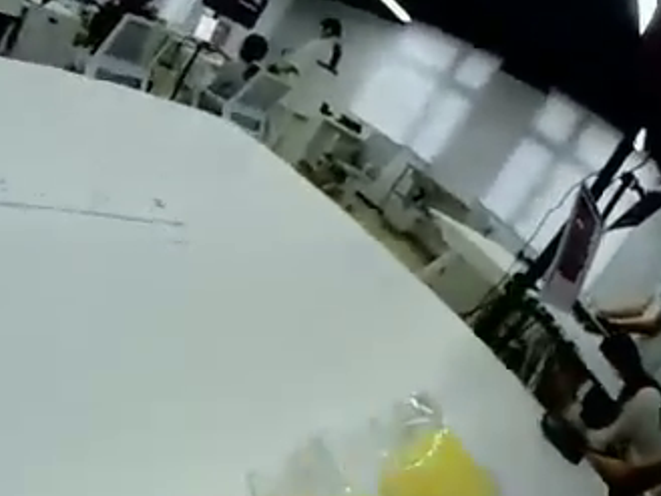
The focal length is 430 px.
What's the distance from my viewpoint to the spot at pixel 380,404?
approx. 34.0cm
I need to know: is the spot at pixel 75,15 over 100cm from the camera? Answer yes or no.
yes
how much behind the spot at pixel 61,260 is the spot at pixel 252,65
approx. 258.9cm
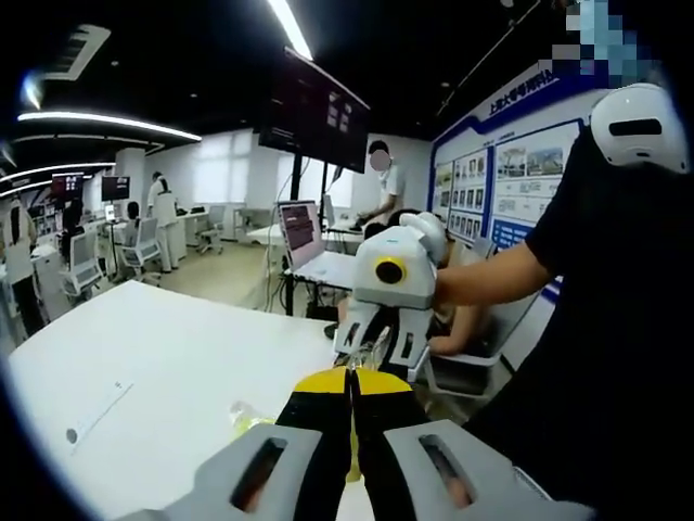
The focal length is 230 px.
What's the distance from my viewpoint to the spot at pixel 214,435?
approx. 24.8cm
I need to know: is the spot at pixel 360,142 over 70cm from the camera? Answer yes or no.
yes
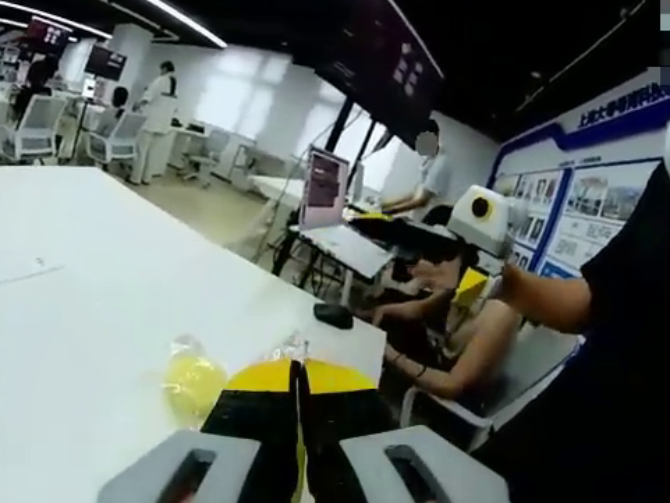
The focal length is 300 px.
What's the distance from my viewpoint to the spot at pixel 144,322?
approx. 37.8cm
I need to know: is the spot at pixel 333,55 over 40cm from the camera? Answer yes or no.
yes
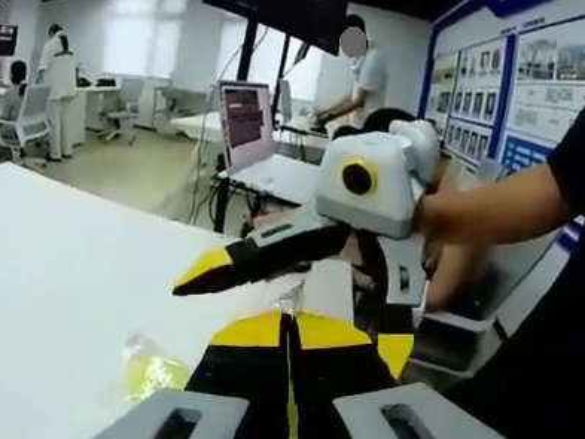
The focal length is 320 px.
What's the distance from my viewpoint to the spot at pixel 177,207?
approx. 252.0cm
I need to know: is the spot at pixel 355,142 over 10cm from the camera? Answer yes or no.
yes
